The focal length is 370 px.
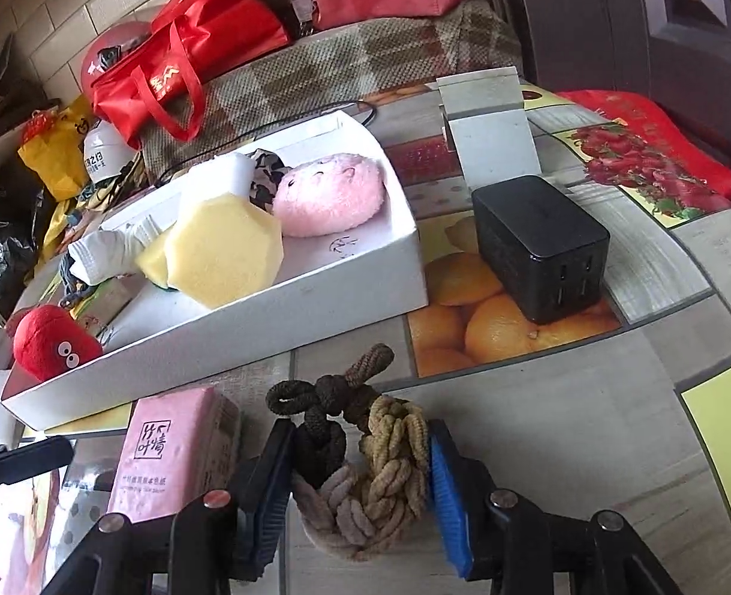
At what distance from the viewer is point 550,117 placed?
0.290 m

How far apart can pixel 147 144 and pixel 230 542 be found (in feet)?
2.565

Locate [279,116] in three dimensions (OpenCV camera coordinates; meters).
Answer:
(-0.151, -0.329, 0.598)

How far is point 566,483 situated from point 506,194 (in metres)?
0.126

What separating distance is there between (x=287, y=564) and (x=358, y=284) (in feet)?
0.368

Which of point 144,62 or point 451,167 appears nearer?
point 451,167

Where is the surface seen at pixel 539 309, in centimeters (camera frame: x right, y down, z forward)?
(7.2, 0.4, 14.1)

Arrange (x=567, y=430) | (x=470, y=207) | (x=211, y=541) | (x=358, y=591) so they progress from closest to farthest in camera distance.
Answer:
(x=211, y=541) < (x=358, y=591) < (x=567, y=430) < (x=470, y=207)

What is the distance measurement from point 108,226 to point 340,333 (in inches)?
13.34

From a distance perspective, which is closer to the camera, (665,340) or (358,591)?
(358,591)

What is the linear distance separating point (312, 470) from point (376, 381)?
53mm

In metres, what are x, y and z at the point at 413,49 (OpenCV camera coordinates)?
(0.077, -0.400, 0.495)

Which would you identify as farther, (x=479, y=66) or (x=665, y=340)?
(x=479, y=66)

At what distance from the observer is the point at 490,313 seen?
15.9cm

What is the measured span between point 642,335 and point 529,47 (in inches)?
24.55

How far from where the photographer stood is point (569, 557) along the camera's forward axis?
56 mm

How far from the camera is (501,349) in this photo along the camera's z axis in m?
0.144

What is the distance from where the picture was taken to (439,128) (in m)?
0.329

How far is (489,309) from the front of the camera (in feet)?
0.529

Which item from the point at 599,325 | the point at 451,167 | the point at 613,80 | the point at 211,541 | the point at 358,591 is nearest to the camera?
the point at 211,541

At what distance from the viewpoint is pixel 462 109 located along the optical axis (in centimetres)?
21.6

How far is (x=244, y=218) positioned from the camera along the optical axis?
0.600 feet

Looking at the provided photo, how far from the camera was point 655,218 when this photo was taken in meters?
0.161
